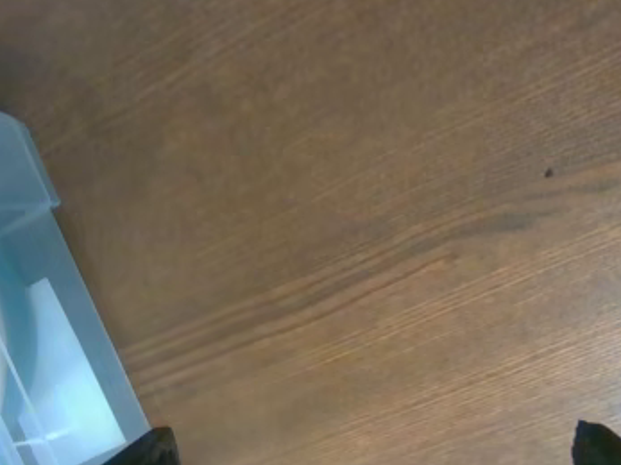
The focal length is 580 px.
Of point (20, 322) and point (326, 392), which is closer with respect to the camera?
point (326, 392)

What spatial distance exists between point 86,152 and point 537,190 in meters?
0.288

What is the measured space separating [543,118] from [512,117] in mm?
17

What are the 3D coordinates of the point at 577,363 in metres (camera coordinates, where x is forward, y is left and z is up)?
(0.319, -0.153, -0.076)

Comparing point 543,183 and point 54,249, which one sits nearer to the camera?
point 543,183

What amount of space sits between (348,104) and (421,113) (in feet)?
0.146

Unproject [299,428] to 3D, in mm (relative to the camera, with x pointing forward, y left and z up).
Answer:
(364, 6, -123)

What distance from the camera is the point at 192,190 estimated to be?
37.9 cm

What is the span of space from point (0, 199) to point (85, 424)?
6.29 inches

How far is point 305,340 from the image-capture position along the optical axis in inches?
14.25

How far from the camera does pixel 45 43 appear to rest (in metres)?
0.403

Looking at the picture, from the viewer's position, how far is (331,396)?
358 mm

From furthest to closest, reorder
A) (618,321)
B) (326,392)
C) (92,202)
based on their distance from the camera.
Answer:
(92,202) → (326,392) → (618,321)

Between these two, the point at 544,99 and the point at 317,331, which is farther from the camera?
the point at 317,331

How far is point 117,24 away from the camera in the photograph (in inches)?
15.33

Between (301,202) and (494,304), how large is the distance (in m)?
0.131

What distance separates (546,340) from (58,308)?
31.3 centimetres

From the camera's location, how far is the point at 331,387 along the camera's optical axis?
1.175ft

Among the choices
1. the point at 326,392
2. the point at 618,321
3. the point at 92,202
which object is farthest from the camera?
the point at 92,202

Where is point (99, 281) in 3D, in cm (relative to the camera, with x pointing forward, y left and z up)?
(39.8, 13.9, -3.3)

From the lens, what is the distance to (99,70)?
393mm

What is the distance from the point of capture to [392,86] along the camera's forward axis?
343 millimetres

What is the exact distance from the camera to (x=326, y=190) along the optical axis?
35.5cm
